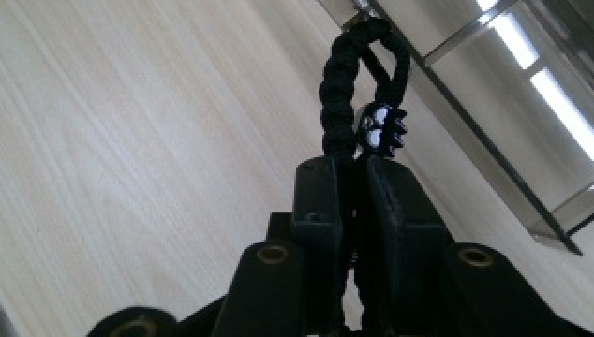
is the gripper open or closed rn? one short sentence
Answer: The gripper is nearly closed, with its jaws around the braided cord.
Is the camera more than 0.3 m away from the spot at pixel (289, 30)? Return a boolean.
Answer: false
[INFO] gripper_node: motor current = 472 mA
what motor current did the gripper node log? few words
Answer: 472 mA
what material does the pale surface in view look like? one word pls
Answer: Wood
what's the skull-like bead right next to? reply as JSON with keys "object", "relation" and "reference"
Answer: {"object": "skull-like bead", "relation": "next to", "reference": "black braided cord"}
